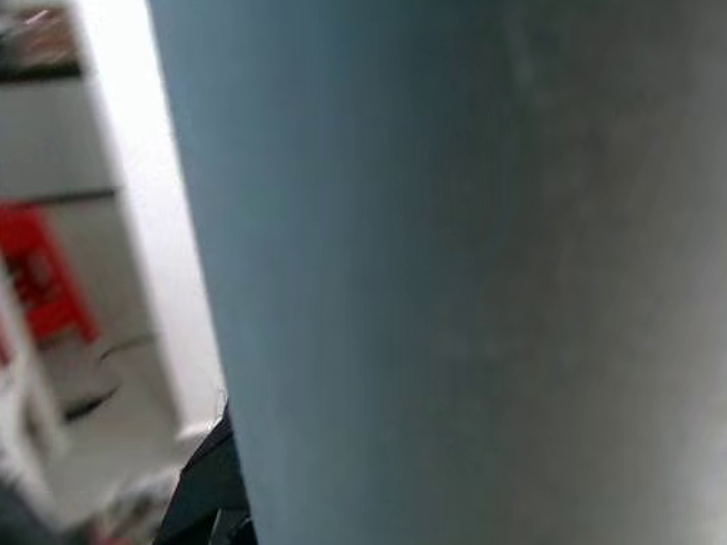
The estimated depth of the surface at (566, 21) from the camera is 3.9 cm.
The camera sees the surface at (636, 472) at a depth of 5.3 cm.
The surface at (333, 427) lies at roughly 5.6 cm from the camera.
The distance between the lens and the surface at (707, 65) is 4.1 cm.
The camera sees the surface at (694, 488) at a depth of 5.5 cm.
